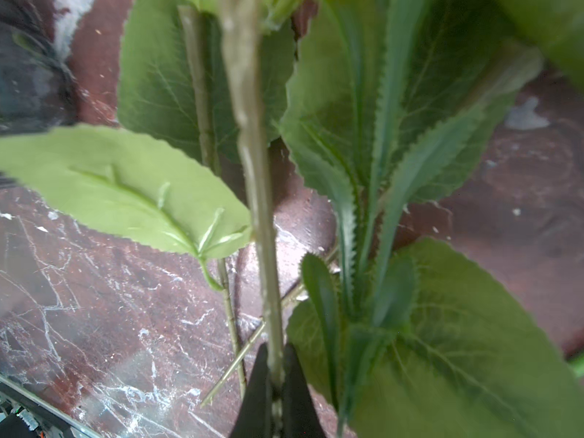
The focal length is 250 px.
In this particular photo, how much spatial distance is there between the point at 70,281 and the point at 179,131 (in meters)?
0.217

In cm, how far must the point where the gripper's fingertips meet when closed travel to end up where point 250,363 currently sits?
8.8

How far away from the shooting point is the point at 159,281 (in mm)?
171

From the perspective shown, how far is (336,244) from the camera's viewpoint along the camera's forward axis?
0.117m

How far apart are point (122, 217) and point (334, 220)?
8.6cm

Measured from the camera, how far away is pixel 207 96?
0.090 meters

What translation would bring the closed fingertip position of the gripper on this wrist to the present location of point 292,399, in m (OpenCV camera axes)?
(0.007, -0.003, -0.027)

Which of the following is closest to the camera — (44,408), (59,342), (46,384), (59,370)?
(59,342)

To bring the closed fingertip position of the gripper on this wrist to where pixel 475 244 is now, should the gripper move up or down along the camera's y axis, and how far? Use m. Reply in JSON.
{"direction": "up", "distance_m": 0.040}

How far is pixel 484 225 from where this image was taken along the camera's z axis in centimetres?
9.8

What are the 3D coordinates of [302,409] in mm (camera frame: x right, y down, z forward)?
(2, 46, 65)

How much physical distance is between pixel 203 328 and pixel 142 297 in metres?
0.056

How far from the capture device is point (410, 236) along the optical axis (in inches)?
4.21

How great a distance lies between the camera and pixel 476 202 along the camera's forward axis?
9.6cm

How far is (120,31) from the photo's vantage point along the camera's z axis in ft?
0.376

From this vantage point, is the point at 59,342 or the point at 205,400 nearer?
the point at 205,400

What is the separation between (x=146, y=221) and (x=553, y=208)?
0.474ft

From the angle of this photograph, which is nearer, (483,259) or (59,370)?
(483,259)

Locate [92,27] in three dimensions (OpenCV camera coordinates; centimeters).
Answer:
(-10.4, -9.2, 11.8)

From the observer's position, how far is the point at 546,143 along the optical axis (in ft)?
0.277

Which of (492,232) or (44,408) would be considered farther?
(44,408)

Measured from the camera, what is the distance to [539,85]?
8.0cm

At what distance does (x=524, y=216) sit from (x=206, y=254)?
0.126 m

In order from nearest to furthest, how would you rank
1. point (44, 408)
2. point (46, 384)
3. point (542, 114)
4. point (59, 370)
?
point (542, 114) < point (59, 370) < point (46, 384) < point (44, 408)

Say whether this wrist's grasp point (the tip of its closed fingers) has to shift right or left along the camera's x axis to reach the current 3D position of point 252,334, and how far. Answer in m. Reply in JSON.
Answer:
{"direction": "left", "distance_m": 0.020}

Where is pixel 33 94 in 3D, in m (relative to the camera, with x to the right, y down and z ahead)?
(-0.136, -0.061, 0.118)

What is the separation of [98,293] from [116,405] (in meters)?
0.160
